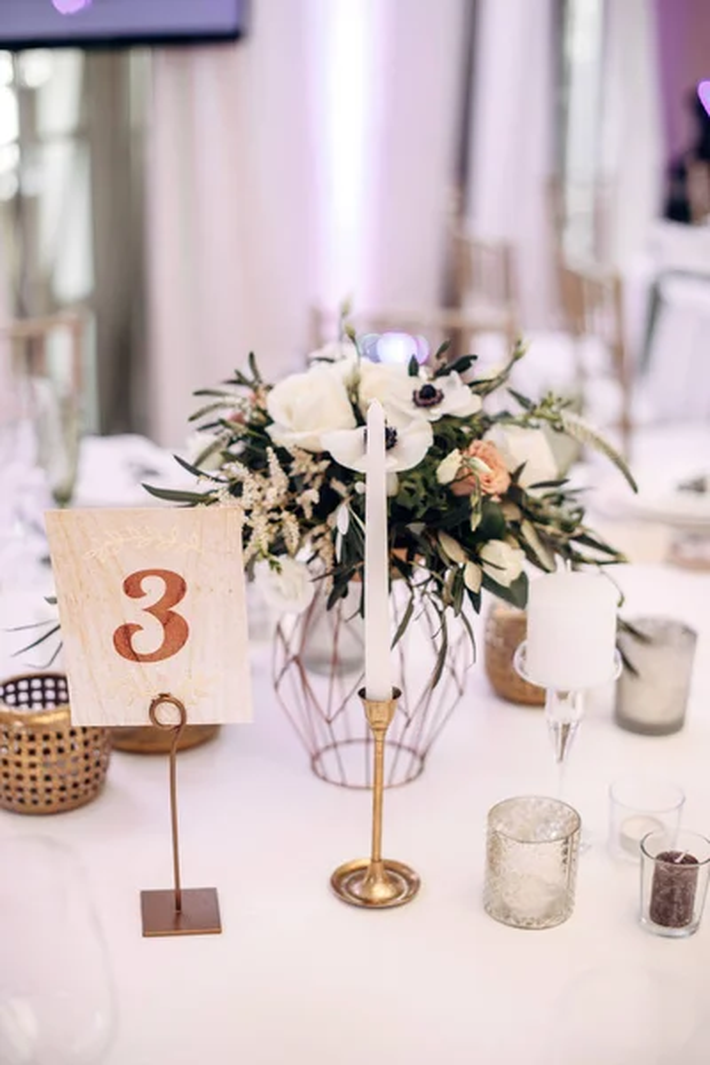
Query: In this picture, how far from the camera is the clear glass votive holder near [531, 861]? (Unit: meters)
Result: Approx. 1.47 m.
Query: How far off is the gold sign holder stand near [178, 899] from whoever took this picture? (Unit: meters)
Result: Approx. 1.48 m.
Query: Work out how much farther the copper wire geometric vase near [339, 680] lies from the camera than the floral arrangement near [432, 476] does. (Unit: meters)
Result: Approx. 0.28 m.
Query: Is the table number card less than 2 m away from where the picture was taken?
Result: Yep.
